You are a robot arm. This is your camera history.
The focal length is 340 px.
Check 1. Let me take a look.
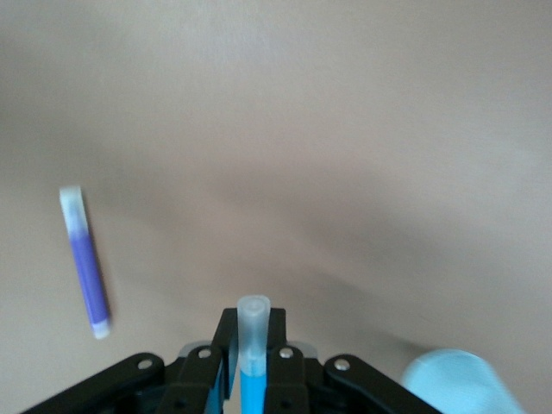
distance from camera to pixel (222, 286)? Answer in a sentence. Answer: Pixel (222, 286) sits about 29.7 centimeters away.
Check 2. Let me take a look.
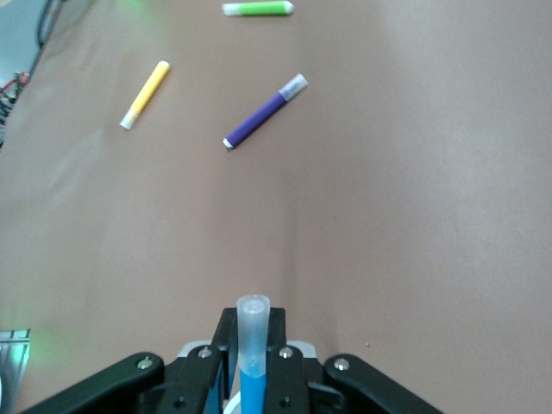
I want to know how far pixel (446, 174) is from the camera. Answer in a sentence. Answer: It's 31.4 centimeters away.
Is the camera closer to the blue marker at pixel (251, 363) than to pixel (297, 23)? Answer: Yes.
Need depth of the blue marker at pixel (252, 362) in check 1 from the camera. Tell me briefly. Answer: About 14.5 centimeters from the camera.
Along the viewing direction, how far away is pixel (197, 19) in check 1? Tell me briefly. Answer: Maybe 23.3 centimeters.
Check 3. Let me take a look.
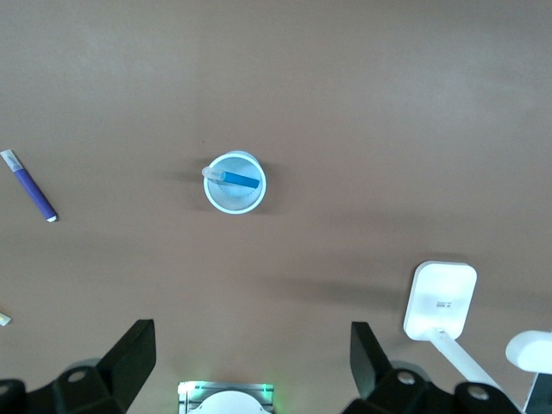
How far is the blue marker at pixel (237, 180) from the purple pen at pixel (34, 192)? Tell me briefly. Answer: approx 35.0 centimeters
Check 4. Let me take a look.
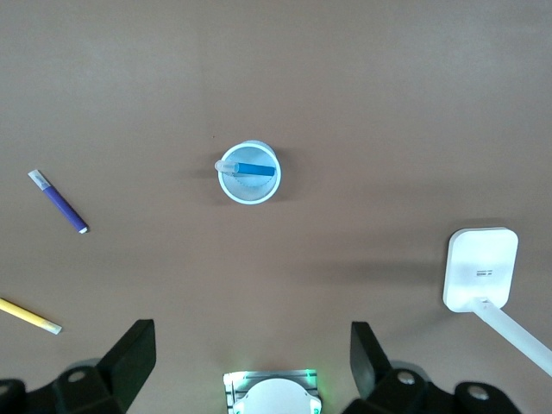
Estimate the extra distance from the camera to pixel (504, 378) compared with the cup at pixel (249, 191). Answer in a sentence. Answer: Pixel (504, 378) sits 16.6 centimeters further back.
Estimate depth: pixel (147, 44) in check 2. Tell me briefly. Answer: 62.9 centimeters from the camera.
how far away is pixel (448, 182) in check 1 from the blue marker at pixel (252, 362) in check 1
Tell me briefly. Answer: Best guess: 20.4 centimeters.
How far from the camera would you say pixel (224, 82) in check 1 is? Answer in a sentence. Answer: It's 24.5 centimeters away.
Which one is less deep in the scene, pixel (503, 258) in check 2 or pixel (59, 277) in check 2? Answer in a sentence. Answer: The nearer one is pixel (503, 258) in check 2.
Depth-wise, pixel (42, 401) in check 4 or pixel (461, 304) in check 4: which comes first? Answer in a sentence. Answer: That would be pixel (42, 401) in check 4.
